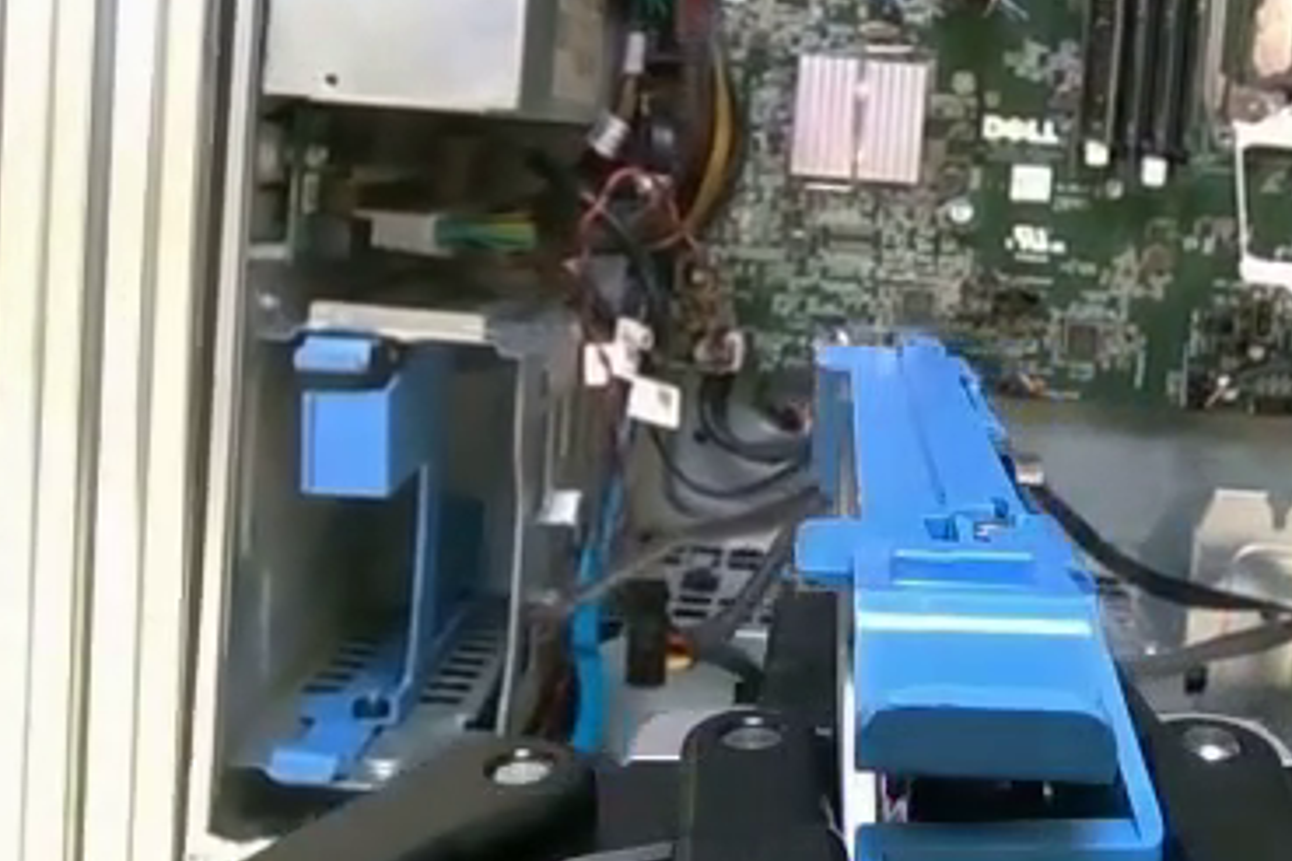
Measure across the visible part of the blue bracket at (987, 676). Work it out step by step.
True size ≈ 2.1 cm
Edges: (854, 700), (1113, 655)
Apparent size = √((1113 - 854)² + (700 - 655)²) = 263 px
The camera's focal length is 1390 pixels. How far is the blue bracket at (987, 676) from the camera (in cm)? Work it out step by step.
Distance from the camera = focal length × true size / apparent size = 1390 × 2.1 / 263 = 11.1 cm
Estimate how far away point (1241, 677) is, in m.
0.409
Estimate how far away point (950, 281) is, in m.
0.491
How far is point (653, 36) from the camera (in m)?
0.481
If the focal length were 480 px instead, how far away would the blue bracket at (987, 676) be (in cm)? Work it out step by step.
Distance from the camera = focal length × true size / apparent size = 480 × 2.1 / 263 = 3.8 cm
